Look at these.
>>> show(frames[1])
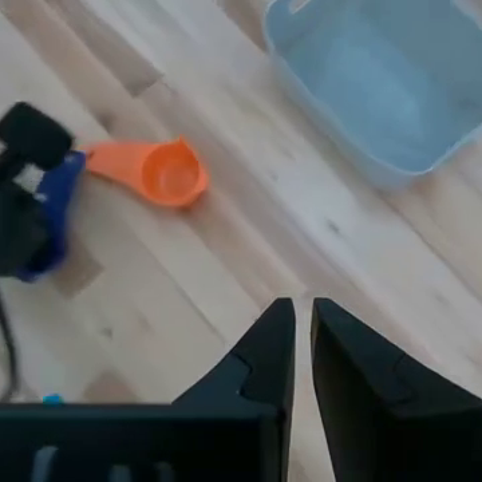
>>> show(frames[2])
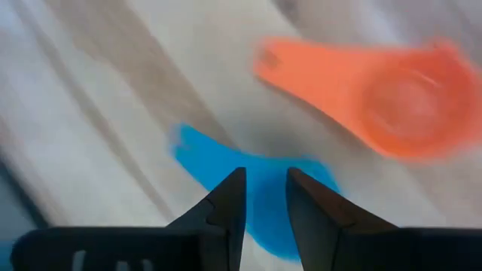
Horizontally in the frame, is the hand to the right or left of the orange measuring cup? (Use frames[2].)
Left.

